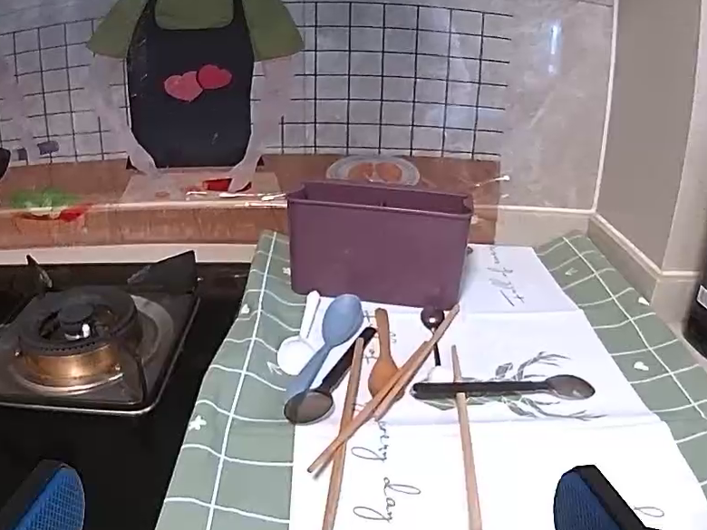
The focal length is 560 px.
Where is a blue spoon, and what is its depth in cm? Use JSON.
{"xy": [342, 322], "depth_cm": 53.4}
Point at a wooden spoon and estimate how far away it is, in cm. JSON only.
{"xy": [382, 371], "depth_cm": 46.9}
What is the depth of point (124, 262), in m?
0.68
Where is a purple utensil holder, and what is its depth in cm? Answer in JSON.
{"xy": [387, 245], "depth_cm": 55.2}
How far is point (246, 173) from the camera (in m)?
0.70
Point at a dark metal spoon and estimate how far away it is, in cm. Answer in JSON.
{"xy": [568, 388], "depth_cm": 44.0}
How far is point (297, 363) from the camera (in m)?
0.48
